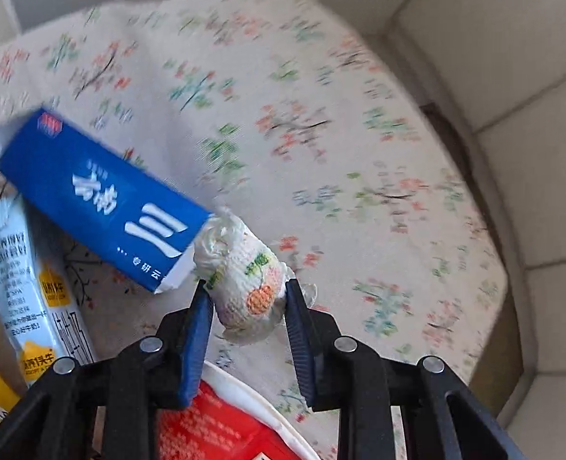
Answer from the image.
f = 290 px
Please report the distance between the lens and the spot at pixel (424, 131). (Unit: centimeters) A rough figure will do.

Roughly 25 centimeters.

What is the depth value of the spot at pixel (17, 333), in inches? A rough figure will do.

About 3 inches from the camera.

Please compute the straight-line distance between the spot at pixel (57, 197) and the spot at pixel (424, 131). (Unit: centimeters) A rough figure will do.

It comes to 30 centimeters.

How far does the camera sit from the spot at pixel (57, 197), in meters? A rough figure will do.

About 0.10 meters.

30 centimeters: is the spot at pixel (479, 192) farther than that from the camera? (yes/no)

Yes

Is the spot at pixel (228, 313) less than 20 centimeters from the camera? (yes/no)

Yes

